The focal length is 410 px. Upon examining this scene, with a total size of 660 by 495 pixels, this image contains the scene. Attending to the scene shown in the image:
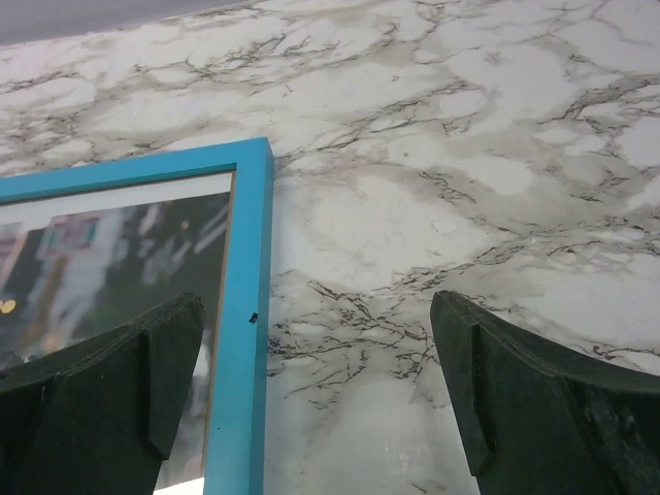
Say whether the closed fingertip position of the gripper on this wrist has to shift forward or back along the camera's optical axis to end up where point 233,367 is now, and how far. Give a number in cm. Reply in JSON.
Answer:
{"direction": "forward", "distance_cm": 4.1}

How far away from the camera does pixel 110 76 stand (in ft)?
1.258

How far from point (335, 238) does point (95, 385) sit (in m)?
0.175

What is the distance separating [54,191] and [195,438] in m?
0.207

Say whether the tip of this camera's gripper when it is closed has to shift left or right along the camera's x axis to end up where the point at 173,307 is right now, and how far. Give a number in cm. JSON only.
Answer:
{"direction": "left", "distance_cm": 4.3}

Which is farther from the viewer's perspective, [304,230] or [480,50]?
[480,50]

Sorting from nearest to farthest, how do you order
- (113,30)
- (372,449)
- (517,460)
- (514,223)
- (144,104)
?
(517,460)
(372,449)
(514,223)
(144,104)
(113,30)

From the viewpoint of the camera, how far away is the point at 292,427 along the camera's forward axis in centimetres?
19.1

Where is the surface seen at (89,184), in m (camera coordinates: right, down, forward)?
(-0.168, -0.045, 0.276)

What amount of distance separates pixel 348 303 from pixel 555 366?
0.147 metres

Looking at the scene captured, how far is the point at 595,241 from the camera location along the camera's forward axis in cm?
22.0

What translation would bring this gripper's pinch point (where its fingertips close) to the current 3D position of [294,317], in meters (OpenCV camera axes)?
(-0.015, 0.017, 0.072)

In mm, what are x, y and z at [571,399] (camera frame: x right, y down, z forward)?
(38, 24, 64)

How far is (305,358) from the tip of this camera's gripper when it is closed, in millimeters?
70

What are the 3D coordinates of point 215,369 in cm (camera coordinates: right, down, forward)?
(-5.8, 5.9, 19.9)

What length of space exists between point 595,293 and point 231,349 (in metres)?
0.185

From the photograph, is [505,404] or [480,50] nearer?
[505,404]

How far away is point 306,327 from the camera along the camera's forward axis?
21.7 centimetres

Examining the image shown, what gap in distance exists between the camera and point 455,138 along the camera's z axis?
276 millimetres

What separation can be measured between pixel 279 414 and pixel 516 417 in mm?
135

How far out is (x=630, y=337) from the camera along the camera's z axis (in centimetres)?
19.1

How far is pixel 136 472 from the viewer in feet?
0.323

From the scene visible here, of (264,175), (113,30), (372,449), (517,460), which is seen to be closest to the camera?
(517,460)

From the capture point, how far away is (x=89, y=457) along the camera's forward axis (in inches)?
3.14

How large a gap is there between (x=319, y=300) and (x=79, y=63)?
37.6 centimetres

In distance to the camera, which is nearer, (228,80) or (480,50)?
(480,50)

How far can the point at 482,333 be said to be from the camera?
0.103m
